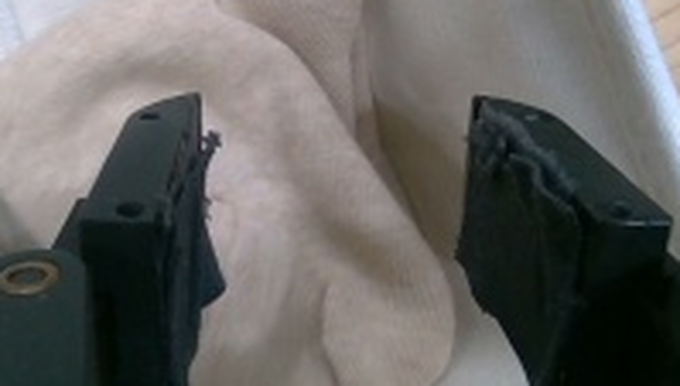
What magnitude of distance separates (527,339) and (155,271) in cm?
4.3

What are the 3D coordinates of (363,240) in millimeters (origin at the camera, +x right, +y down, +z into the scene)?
(4, 9, 144)

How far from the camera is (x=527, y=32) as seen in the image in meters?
0.12

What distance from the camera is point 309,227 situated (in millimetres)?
142

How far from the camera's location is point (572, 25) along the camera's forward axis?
0.11 m

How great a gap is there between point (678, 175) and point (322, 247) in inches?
2.47

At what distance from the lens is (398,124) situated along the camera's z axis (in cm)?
16.7

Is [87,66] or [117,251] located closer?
[117,251]

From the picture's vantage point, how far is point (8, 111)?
13.1cm

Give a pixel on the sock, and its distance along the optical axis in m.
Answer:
(257, 199), 0.139 m

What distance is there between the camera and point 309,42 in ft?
0.48

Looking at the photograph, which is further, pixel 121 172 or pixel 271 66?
pixel 271 66

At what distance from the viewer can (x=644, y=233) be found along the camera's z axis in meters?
0.08

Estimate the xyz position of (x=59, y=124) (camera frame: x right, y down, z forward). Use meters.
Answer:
(-0.052, -0.013, 0.133)

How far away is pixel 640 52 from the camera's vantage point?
10.2 centimetres

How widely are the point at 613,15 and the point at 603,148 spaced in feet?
0.07

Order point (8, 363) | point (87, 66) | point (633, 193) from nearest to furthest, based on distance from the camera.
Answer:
1. point (8, 363)
2. point (633, 193)
3. point (87, 66)

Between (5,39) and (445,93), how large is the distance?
94 millimetres
